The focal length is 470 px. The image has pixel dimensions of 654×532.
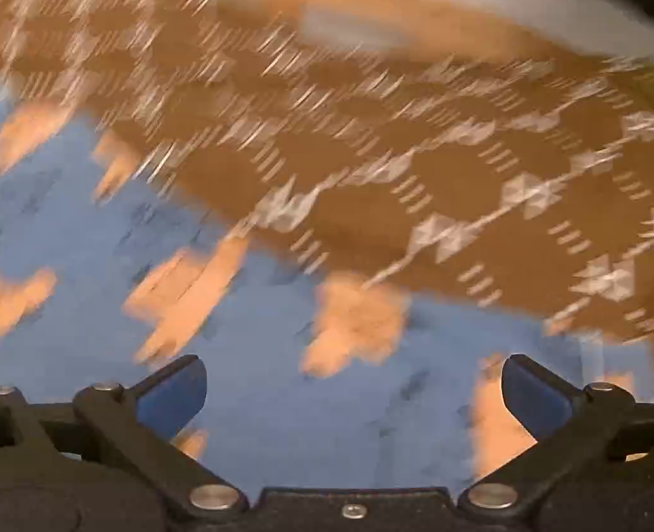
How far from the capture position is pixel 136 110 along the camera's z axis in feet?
1.141

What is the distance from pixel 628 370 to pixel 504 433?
0.266 ft

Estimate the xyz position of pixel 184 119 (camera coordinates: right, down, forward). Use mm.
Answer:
(-110, -110, 338)

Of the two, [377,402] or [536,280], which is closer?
[377,402]

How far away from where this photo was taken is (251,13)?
0.490 meters

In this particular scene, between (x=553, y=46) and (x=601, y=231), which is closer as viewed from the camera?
(x=601, y=231)

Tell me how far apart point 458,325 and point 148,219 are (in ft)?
0.575

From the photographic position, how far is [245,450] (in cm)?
16.8

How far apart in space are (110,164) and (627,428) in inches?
11.76

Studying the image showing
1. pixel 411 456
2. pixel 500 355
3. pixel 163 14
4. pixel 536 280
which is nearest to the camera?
pixel 411 456

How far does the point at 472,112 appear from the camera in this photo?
0.355 m

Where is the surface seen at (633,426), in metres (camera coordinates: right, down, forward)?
(0.054, 0.029, 0.069)

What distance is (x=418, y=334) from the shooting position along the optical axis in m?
0.223

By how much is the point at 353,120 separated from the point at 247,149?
0.098 meters

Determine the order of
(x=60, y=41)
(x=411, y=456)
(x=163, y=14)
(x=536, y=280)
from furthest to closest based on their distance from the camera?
(x=163, y=14)
(x=60, y=41)
(x=536, y=280)
(x=411, y=456)

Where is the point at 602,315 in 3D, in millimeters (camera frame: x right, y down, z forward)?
(150, 29, 228)

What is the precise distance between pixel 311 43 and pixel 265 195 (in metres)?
0.273

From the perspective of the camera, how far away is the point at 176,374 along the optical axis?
108mm

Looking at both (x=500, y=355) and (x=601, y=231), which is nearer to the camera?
(x=500, y=355)

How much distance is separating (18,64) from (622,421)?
0.493 metres

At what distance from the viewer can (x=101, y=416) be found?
0.076 meters

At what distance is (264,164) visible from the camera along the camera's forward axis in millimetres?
309

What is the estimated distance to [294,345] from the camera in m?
0.211
